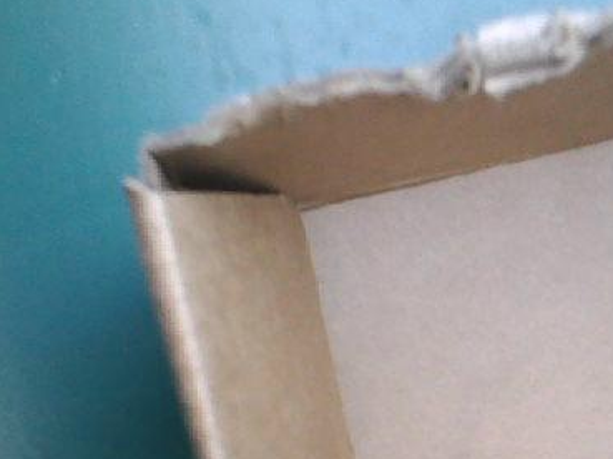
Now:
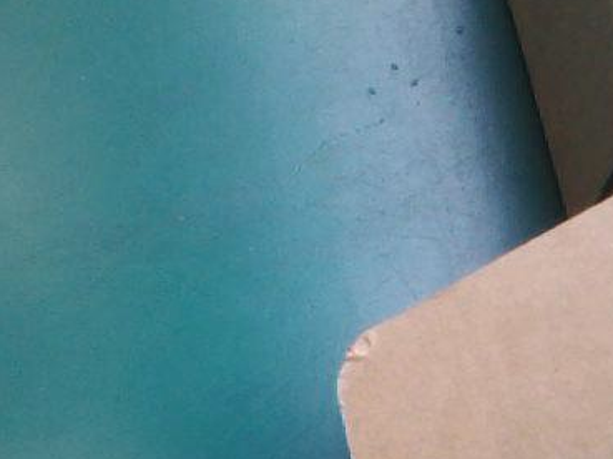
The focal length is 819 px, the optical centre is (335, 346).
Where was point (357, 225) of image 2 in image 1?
out of view
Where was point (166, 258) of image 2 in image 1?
out of view
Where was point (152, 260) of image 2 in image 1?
out of view
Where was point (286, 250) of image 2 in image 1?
out of view
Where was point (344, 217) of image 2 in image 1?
out of view
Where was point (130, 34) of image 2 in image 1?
out of view
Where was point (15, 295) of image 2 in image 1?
out of view
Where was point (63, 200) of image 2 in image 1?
out of view
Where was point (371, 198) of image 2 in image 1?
out of view
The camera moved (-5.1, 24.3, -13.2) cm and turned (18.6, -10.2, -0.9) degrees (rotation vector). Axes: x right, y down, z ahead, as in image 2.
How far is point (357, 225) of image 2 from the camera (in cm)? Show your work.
In image 1: out of view, so can't triangulate
Depth ~ 30.5 cm
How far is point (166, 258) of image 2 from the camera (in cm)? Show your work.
In image 1: out of view, so can't triangulate
Depth ~ 30.8 cm
